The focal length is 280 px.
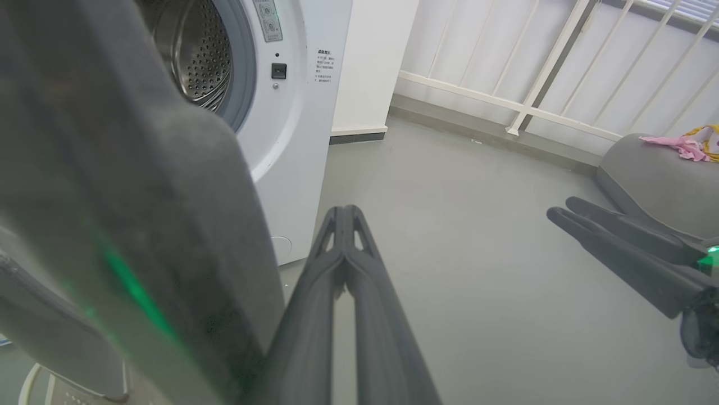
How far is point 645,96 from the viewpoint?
1226mm

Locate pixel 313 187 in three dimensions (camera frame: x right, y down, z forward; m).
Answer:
(-0.088, -0.016, 0.571)

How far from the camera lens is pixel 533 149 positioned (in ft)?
4.856

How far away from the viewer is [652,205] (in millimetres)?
1018

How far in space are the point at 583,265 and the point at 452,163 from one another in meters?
0.644

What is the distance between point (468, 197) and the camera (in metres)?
1.113

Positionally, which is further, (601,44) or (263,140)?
(601,44)

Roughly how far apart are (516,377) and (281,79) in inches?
29.89

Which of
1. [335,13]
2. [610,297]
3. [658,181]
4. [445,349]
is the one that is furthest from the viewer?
[658,181]

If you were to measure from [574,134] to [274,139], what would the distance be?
65.69 inches

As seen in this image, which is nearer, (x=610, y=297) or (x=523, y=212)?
(x=610, y=297)

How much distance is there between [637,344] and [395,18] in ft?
4.300

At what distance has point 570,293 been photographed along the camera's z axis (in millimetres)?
808

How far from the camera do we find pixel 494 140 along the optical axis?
153.2 cm

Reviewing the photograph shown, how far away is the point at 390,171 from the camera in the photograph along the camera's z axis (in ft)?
3.781

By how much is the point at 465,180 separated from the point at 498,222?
0.853 ft

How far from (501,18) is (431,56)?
1.247 ft

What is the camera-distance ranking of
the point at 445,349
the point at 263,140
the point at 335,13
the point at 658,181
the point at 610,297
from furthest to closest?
the point at 658,181
the point at 610,297
the point at 445,349
the point at 263,140
the point at 335,13

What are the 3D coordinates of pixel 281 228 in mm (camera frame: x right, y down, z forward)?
(-163, 71, 599)

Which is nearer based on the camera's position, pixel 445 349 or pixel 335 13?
pixel 335 13

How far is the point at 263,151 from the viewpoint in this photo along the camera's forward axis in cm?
47.4

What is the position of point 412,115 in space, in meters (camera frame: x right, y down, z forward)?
(0.348, -0.499, 1.711)

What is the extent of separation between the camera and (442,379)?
55.4 cm
